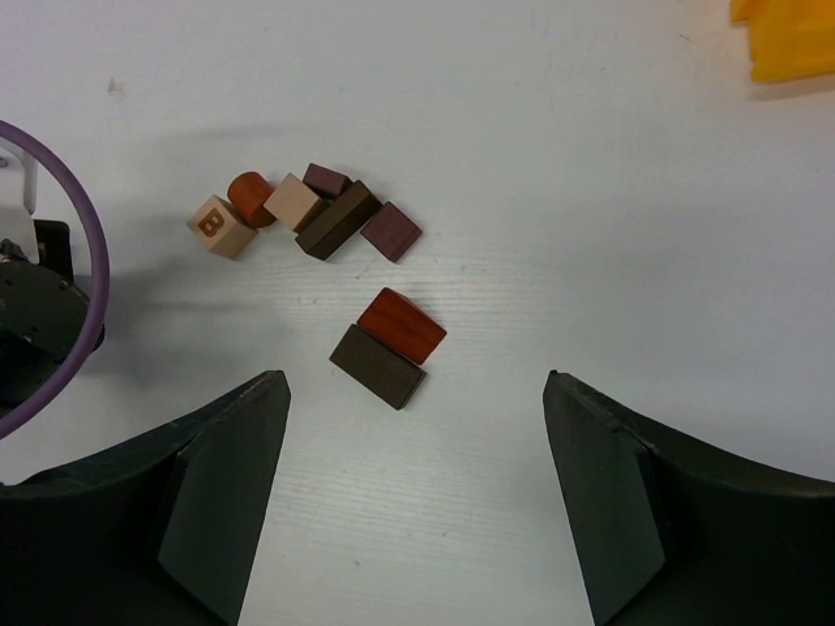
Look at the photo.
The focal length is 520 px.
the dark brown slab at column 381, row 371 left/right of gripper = left
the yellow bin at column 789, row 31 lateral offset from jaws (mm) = 201 right
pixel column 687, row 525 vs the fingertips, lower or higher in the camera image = lower
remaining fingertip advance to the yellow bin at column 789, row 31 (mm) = 211
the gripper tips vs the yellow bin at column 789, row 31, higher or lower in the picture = lower
